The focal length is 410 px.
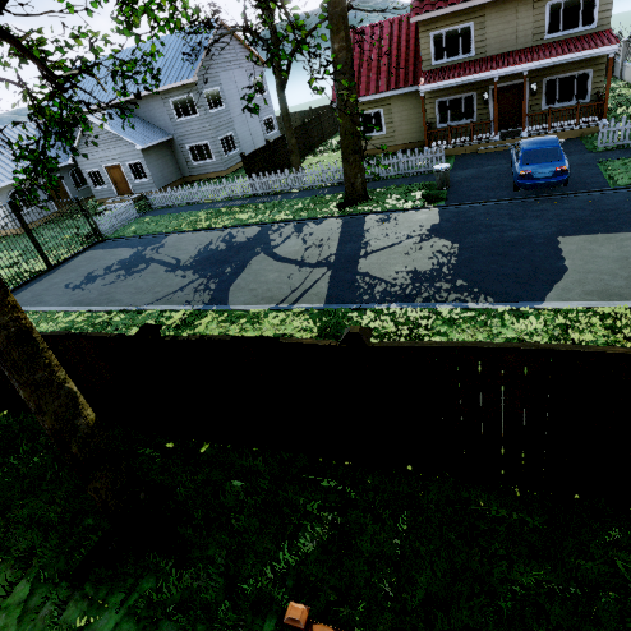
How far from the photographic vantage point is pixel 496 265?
35.7 feet

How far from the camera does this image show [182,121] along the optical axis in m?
28.0

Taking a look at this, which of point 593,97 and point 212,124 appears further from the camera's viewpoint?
point 212,124

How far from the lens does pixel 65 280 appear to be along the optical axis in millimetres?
18251

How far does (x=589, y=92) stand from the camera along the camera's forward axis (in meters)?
18.5

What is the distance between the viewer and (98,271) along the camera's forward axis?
1824 cm

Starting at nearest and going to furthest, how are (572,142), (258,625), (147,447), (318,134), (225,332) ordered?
(258,625) → (147,447) → (225,332) → (572,142) → (318,134)

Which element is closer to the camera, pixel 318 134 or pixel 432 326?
pixel 432 326

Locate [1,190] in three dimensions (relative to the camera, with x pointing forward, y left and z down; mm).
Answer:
(26920, 20541, -8226)

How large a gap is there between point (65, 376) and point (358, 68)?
23778 mm

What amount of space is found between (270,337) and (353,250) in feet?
28.7

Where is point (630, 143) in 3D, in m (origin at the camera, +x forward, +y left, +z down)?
(15.70, -12.49, -6.83)

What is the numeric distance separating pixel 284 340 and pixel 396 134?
21496 mm

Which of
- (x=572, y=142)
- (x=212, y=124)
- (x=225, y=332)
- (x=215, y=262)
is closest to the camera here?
(x=225, y=332)

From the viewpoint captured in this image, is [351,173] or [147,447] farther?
[351,173]

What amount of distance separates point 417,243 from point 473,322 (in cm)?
487

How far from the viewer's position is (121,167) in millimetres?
28230

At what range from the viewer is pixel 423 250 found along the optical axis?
495 inches

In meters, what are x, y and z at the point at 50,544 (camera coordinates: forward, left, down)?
(6.60, 4.12, 3.56)

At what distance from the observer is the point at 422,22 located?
19.2 m

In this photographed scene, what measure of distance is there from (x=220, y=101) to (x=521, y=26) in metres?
19.4

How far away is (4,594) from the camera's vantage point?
19.9 ft

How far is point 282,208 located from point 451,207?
8127 mm
